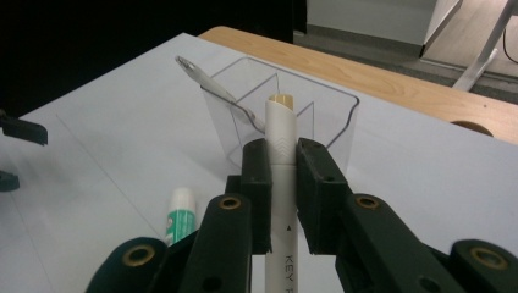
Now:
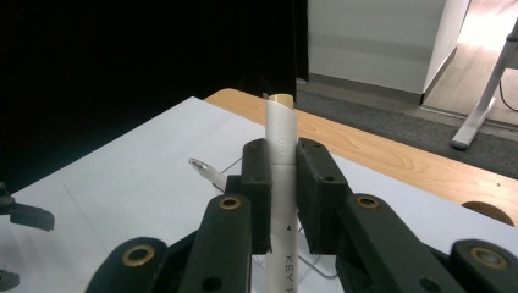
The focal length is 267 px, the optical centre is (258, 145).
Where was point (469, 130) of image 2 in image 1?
[467, 81]
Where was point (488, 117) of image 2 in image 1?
[487, 69]
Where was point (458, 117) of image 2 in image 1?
[457, 70]
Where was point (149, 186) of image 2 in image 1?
[141, 113]
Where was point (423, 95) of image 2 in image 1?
[423, 47]
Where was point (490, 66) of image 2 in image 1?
[496, 16]
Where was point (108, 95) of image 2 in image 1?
[96, 39]
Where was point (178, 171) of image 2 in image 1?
[170, 100]
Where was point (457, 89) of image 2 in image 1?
[459, 41]
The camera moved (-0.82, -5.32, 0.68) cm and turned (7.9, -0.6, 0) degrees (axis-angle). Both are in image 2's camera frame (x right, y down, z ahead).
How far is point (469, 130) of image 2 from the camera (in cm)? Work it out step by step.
In image 1: (467, 81)
Lens distortion: small
Without the rotation = (467, 81) rotated by (-7.9, 0.6, 0) degrees = (467, 119)
Disparity in y = 119 - 130 = -11 px
Pixels from centre = 119 - 145 = -26 px
Depth = (focal length * move down - pixels from centre * move ahead) / disparity = (267 * (-5.32) - (-26) * 0.68) / (-11) = (-1420.44 - (-17.68)) / (-11) = -1402.76 / (-11) = 127.5 cm
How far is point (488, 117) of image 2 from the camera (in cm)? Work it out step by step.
In image 1: (487, 69)
Lens distortion: small
Without the rotation = (487, 69) rotated by (-7.9, 0.6, 0) degrees = (485, 107)
Disparity in y = 107 - 117 = -10 px
Pixels from centre = 107 - 145 = -38 px
Depth = (focal length * move down - pixels from centre * move ahead) / disparity = (267 * (-5.32) - (-38) * 0.68) / (-10) = (-1420.44 - (-25.84)) / (-10) = -1394.6 / (-10) = 139.5 cm
